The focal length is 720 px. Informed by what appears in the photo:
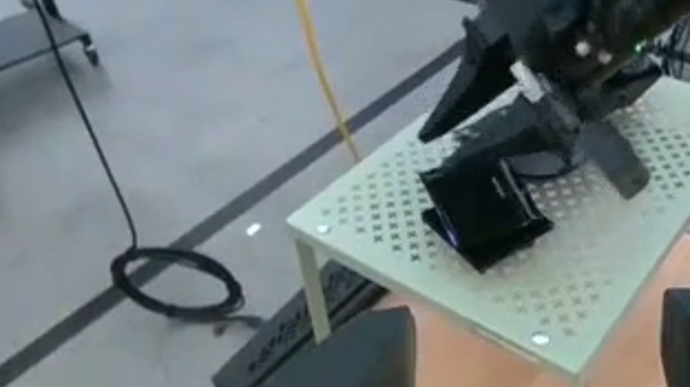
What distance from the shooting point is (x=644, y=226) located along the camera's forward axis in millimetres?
452

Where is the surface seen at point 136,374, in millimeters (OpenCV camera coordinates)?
(-466, 415, 1738)

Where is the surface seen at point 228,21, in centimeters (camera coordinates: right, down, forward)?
(-47.4, -73.1, 314.8)

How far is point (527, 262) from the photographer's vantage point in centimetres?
44.5

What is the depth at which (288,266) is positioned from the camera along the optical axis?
193.4 cm

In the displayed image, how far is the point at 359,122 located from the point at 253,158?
36.5 centimetres

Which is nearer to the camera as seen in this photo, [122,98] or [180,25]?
[122,98]

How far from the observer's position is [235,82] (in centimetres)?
273.9

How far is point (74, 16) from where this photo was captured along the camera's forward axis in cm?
335.1

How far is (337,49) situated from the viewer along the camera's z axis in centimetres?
285.6

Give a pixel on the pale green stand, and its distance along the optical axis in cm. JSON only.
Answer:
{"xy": [640, 264], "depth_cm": 42.7}

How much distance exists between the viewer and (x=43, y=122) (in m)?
2.69

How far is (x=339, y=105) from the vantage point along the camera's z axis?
2530 millimetres

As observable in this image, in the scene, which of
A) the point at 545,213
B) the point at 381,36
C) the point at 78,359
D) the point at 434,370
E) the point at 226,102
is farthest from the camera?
the point at 381,36

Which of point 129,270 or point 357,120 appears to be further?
point 357,120

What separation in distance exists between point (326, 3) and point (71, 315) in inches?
71.20

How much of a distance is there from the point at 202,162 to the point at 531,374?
1920mm

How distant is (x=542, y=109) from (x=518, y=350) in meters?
0.14
